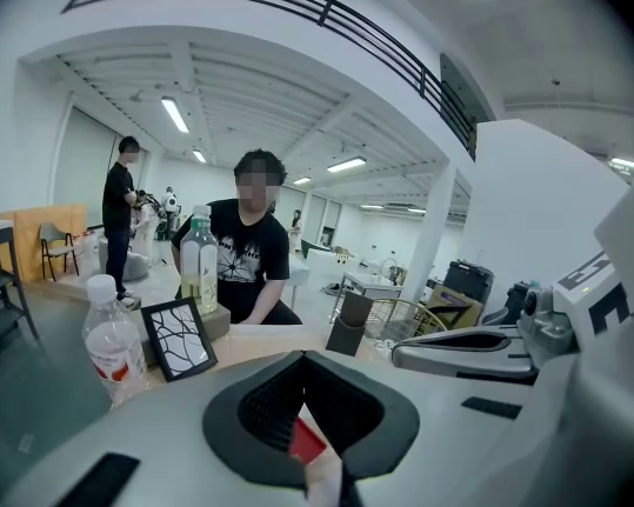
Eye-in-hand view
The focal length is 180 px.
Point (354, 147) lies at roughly 306 cm from the camera.
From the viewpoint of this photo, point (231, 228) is 66 cm away.
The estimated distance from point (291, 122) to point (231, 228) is 281 cm.
